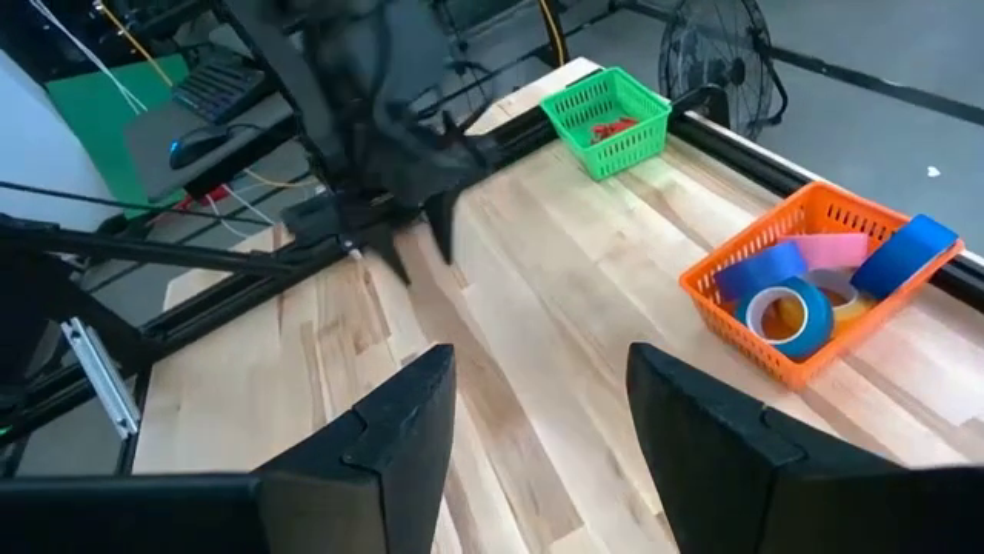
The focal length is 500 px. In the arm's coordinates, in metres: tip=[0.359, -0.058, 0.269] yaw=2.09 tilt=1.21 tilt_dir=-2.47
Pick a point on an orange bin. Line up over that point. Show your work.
Orange bin: pixel (723, 300)
Going straight down, the gripper lands: below the image
Gap right in the image ≈ 0.082 m
Gap up in the image ≈ 0.206 m
Image right, in the arm's axes = (cos(yaw), sin(yaw)) = (cos(2.09), sin(2.09)) = (-0.496, 0.868)
Image up, in the arm's axes = (-sin(yaw), cos(yaw)) = (-0.868, -0.496)
Move = gap right × image right + gap up × image up = 0.082 × (-0.496, 0.868) + 0.206 × (-0.868, -0.496) = (-0.219, -0.031) m
New position = tip + move = (0.359, -0.058) + (-0.219, -0.031) = (0.140, -0.089) m
Length of the move = √((-0.219)² + (-0.031)²) = 0.221 m
Already lined up (within 0.02 m)? 0.221 ≥ 0.02, so no
